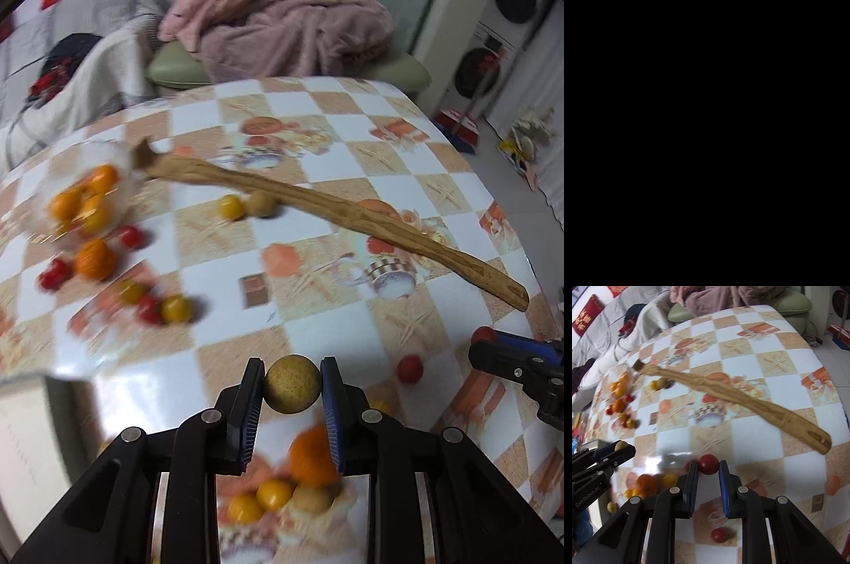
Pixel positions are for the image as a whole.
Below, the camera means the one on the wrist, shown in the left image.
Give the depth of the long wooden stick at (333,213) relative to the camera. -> approximately 22.5 cm
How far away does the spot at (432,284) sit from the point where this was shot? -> approximately 21.3 cm
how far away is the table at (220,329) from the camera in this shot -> approximately 18.6 cm
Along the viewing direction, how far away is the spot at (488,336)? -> approximately 12.9 cm
